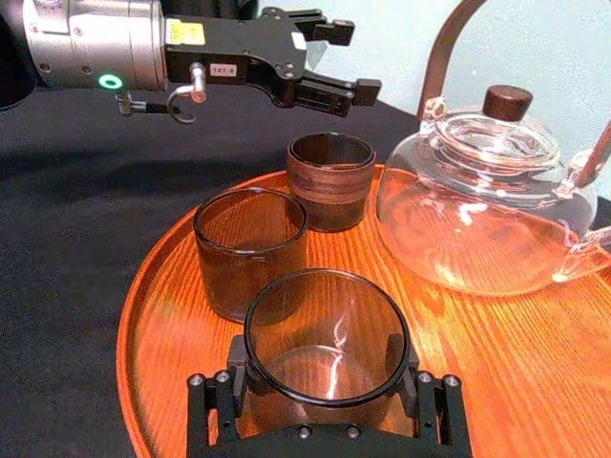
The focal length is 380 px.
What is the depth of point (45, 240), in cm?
29.3
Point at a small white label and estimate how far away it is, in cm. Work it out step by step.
Position in the image: (221, 69)
Edges: (209, 70), (237, 70)
Span in the image = 237 - 209 = 28 px
Physical span ≈ 1.9 cm
Depth = focal length · physical span / span in the image = 380 · 1.9 / 28 = 25.8 cm
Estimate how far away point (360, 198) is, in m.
0.30
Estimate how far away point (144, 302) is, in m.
0.24
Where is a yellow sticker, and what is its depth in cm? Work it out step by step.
Position in the image: (186, 31)
Edges: (166, 31), (203, 32)
Span in the image = √((203 - 166)² + (32 - 31)²) = 37 px
Physical span ≈ 2.5 cm
Depth = focal length · physical span / span in the image = 380 · 2.5 / 37 = 25.7 cm
